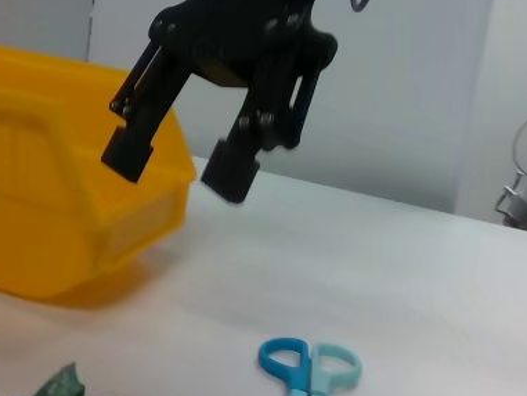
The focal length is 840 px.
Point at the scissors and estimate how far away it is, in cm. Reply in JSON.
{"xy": [311, 384], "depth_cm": 41.4}
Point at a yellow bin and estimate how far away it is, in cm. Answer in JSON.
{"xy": [20, 211], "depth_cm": 46.9}
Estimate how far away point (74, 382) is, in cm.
33.3
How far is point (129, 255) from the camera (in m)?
0.491
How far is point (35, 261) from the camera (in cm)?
47.2
